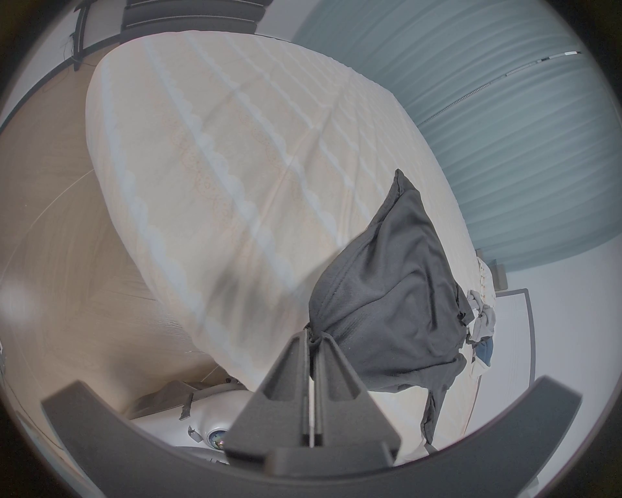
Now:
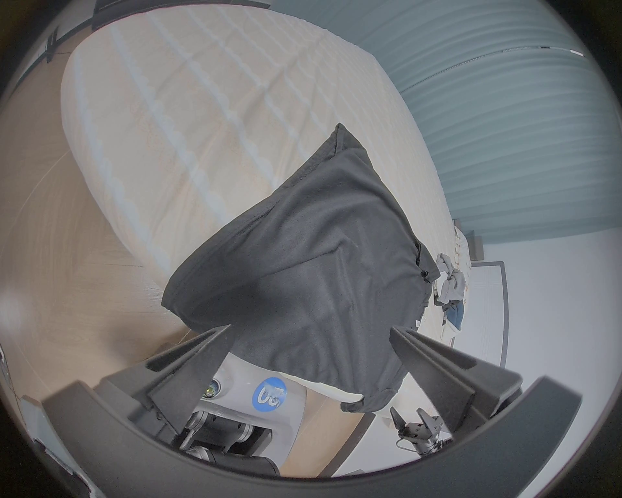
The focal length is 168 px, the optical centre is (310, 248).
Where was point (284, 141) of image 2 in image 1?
[343, 192]
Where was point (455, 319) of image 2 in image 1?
[484, 355]
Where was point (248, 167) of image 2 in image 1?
[313, 224]
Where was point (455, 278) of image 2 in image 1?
[486, 315]
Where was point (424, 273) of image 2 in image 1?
[461, 315]
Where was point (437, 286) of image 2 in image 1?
[469, 325]
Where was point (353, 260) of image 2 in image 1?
[408, 315]
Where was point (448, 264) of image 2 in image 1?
[478, 300]
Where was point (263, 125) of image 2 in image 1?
[322, 174]
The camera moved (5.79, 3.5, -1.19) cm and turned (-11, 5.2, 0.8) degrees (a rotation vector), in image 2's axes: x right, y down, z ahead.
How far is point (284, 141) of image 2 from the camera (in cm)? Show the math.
Same point in image 1: (343, 192)
Lens distortion: too large to triangulate
Depth: about 20.4 cm
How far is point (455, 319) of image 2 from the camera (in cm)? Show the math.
Same point in image 1: (484, 355)
Lens distortion: too large to triangulate
Depth: about 66.4 cm
